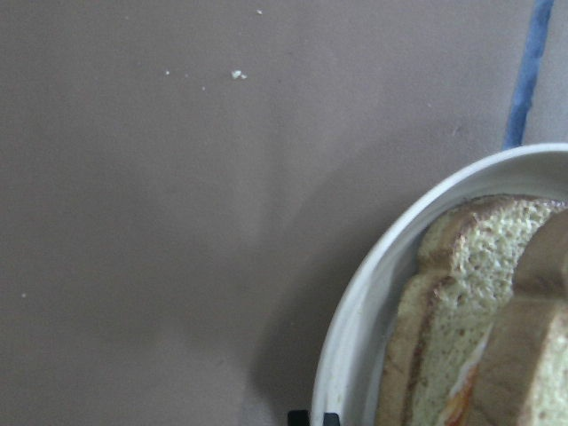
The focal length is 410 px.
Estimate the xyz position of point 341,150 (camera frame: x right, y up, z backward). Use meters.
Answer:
(0.023, 0.026, -0.164)

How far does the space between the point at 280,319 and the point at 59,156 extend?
10.1 cm

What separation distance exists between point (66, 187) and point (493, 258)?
153mm

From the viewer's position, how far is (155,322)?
0.15 m

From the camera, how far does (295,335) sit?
16.8 centimetres

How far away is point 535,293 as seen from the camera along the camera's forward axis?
122 mm

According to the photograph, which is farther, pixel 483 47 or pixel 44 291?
pixel 483 47

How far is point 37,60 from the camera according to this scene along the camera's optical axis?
5.43 inches

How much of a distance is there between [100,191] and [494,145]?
0.16 meters

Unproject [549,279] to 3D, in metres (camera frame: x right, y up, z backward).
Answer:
(0.076, -0.018, -0.118)

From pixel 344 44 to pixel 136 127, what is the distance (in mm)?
84

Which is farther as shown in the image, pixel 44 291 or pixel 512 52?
pixel 512 52

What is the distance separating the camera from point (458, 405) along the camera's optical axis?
12.8cm

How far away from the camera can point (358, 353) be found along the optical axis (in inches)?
6.34

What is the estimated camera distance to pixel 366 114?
16.4 cm

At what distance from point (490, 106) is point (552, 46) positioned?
40 mm

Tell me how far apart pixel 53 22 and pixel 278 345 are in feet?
0.47

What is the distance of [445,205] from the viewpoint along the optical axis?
0.539 feet

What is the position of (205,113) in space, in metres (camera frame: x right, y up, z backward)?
(-0.029, 0.037, -0.151)

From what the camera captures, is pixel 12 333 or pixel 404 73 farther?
pixel 404 73

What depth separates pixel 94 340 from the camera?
0.496 ft
